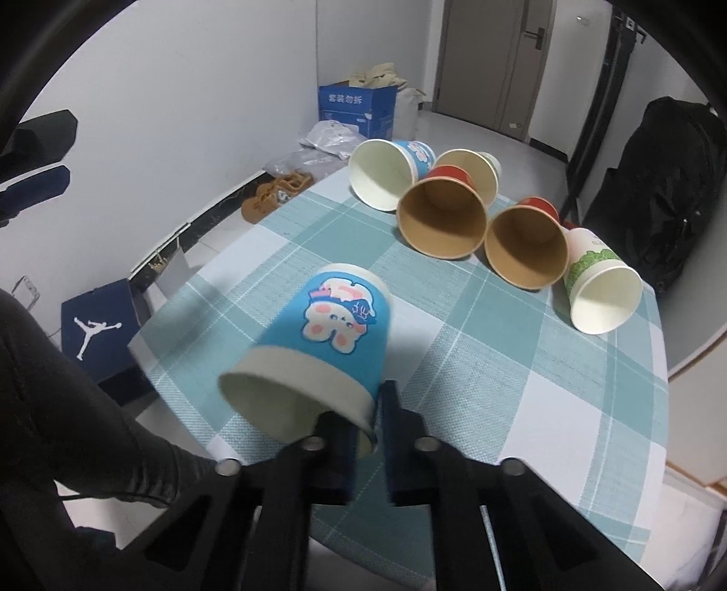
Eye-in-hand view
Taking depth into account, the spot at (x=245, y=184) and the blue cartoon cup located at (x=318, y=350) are 104 centimetres apart.
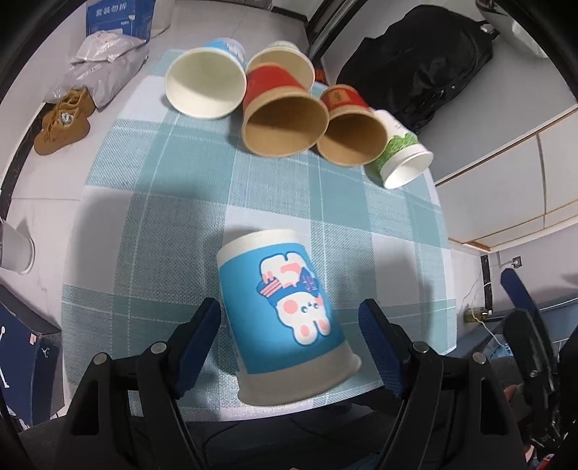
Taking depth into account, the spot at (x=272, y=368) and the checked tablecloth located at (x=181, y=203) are 12 centimetres apart.
